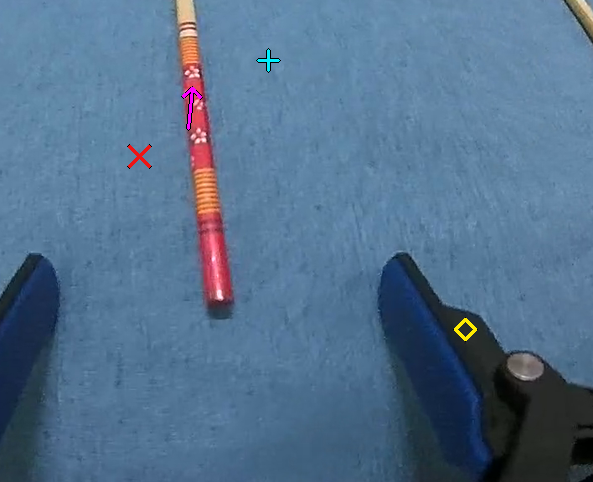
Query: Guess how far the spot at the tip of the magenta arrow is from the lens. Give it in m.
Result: 0.139 m from the camera.
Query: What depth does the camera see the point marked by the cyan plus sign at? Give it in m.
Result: The depth is 0.152 m.
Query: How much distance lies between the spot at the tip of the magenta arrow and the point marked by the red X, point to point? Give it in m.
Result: Looks like 0.025 m.
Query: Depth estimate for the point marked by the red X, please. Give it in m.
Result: It's 0.132 m away.
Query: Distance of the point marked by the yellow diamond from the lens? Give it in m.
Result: Its depth is about 0.094 m.
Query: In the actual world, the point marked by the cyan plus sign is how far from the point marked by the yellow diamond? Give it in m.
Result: About 0.102 m, straight-line.
